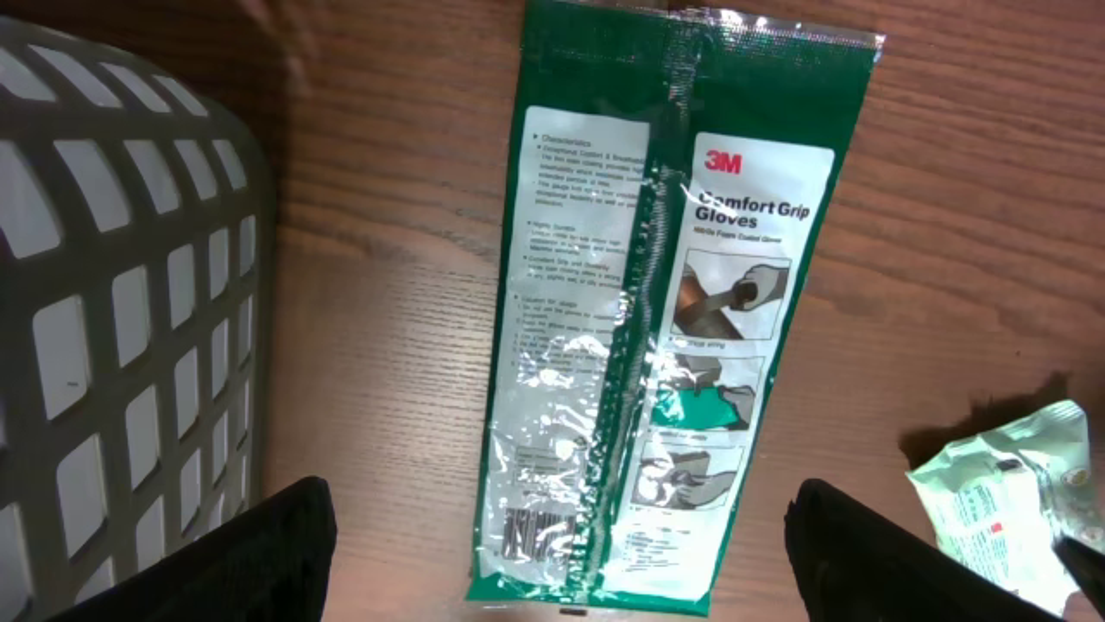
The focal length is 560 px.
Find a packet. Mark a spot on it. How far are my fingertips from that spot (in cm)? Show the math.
Where the fingertips would meet: pixel (548, 510), depth ~ 9.5 cm
Packet: pixel (688, 106), depth ~ 22.5 cm
Ahead = object depth - fingertip depth = 22.5 - 9.5 = 13.0 cm
Right of the fingertips ~ 5.5 cm
Down from the fingertips ~ -11.7 cm
Total distance = sqrt(ahead**2 + right**2 + down**2) = sqrt(13.0**2 + 5.5**2 + (-11.7)**2) = 18.3 cm
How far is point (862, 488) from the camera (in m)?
0.301
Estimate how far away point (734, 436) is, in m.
0.272
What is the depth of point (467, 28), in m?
0.221
